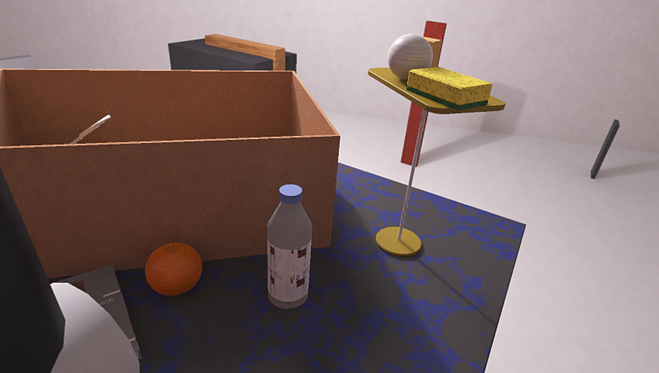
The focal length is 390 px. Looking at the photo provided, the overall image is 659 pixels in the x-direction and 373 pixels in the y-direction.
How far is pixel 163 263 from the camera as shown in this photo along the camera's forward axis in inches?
21.75

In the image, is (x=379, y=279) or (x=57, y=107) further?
(x=57, y=107)

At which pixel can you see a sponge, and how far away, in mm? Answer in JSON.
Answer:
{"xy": [449, 88], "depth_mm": 491}

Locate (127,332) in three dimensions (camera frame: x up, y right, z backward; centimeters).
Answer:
(-19.0, -26.2, -50.7)

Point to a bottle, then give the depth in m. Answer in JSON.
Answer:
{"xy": [288, 250], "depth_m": 0.529}

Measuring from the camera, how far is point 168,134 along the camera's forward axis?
934mm

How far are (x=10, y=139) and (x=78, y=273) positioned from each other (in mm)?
392

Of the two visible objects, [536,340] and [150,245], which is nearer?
[150,245]

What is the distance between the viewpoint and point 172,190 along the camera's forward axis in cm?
58.3

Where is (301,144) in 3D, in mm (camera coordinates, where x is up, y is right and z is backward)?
(64, -44, -600)

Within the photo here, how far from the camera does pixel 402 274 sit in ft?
2.189

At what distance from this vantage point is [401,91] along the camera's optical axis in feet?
1.820

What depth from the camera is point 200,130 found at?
3.114ft

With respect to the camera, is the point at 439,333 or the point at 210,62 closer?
the point at 439,333

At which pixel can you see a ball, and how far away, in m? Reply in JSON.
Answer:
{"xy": [409, 55], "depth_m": 0.558}

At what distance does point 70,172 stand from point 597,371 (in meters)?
1.963

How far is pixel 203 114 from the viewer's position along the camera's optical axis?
932 millimetres

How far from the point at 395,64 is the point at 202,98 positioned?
0.521m

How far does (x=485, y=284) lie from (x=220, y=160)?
0.480m

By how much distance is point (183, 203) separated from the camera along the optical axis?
598 mm
